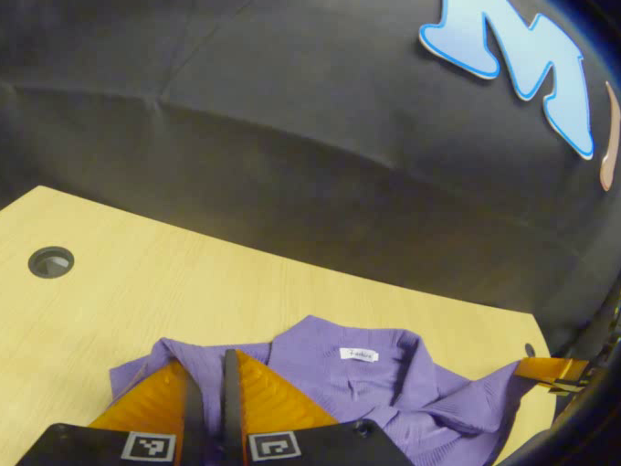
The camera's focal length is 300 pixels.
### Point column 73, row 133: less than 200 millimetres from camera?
no

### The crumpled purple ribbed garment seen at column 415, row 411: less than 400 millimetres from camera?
yes

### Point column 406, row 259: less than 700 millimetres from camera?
yes

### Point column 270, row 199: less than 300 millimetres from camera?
no

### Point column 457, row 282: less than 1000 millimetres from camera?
yes

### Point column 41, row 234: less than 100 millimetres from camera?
no

